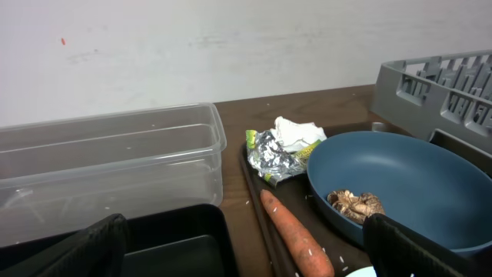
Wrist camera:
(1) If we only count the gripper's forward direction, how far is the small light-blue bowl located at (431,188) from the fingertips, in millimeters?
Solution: 192 millimeters more.
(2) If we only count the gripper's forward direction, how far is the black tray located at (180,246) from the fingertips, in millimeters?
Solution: 121 millimeters more.
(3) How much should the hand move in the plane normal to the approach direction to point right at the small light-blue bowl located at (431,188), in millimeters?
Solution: The sideways and vertical offset from the gripper's axis to the small light-blue bowl located at (431,188) is 241 millimeters to the right and 128 millimeters down.
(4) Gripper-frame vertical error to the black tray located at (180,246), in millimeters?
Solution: The TCP, moving up or down in the gripper's frame to center on the black tray located at (180,246), needs to go 153 millimeters down.
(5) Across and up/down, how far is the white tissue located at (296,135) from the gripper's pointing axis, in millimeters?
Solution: The in-plane displacement from the gripper axis to the white tissue located at (296,135) amounts to 81 millimeters to the right and 107 millimeters down.
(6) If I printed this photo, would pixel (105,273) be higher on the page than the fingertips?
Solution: No.
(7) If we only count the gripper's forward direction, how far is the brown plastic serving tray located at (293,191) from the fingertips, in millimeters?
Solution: 203 millimeters more.
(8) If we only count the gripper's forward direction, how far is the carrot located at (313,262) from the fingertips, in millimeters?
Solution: 81 millimeters more.
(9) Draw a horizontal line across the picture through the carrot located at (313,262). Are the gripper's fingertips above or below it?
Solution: The gripper's fingertips appear above the carrot located at (313,262) in the picture.
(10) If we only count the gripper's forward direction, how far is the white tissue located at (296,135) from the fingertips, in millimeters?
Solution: 307 millimeters more.
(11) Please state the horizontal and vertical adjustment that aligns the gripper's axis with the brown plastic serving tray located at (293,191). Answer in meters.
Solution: Move the gripper 0.062 meters to the right and 0.141 meters down.
